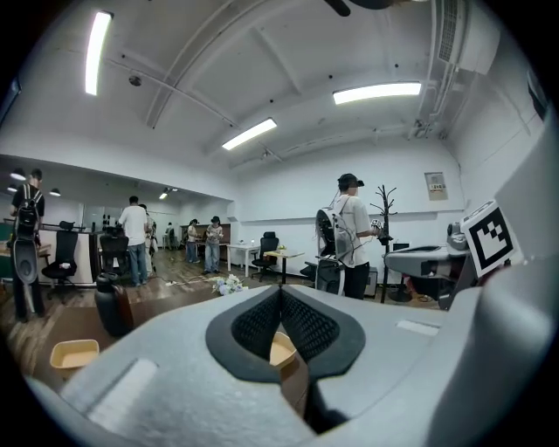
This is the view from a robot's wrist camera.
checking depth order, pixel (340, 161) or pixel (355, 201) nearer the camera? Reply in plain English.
It's pixel (355, 201).
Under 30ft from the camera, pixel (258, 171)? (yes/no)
Yes.
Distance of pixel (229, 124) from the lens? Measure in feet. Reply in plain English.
Roughly 7.7ft.
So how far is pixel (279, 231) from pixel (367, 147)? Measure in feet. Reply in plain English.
It comes to 9.3ft.
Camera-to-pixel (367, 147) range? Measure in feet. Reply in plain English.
Pixel (367, 147) sits about 7.4ft away.
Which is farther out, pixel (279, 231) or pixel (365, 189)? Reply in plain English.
Pixel (279, 231) is deeper.
